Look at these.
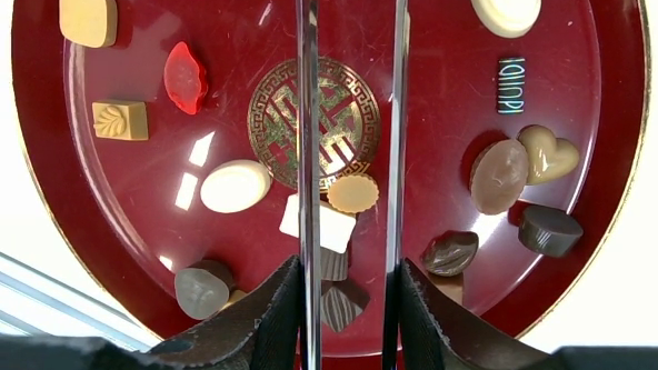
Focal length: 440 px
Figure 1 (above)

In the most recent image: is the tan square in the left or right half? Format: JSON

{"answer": "left"}

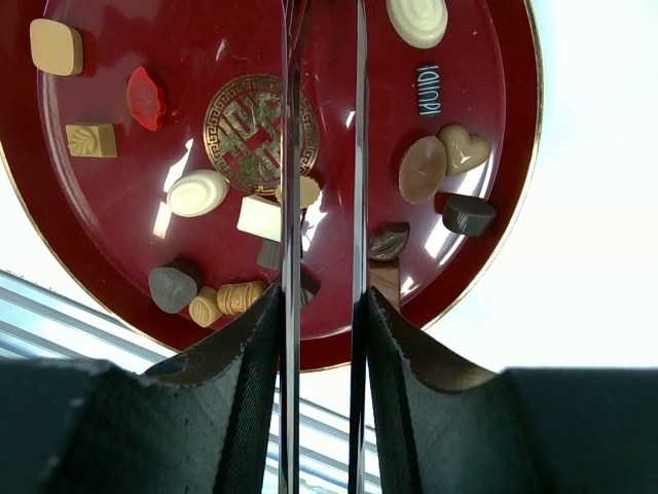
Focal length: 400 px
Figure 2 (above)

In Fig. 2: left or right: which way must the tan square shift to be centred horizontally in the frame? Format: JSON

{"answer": "right"}

